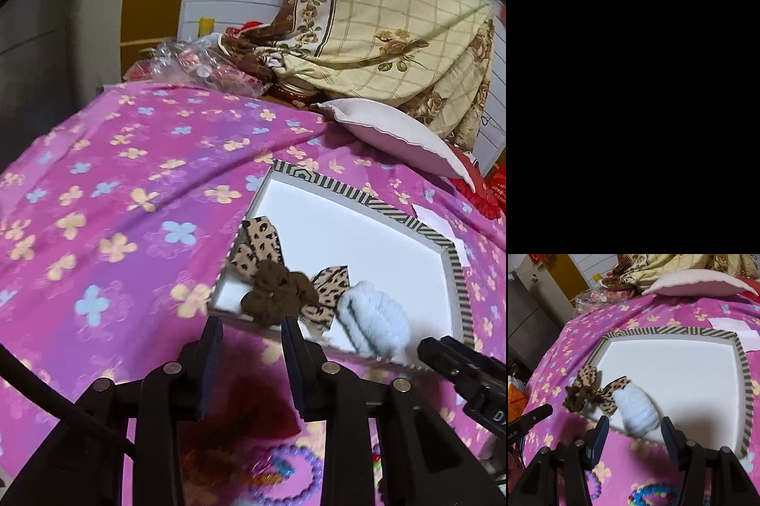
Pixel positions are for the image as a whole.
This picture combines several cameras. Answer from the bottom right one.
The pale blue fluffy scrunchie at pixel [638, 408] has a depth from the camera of 6.3 inches.
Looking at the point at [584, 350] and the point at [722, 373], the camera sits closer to the point at [722, 373].
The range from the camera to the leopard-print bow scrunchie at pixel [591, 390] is 8.7 inches.
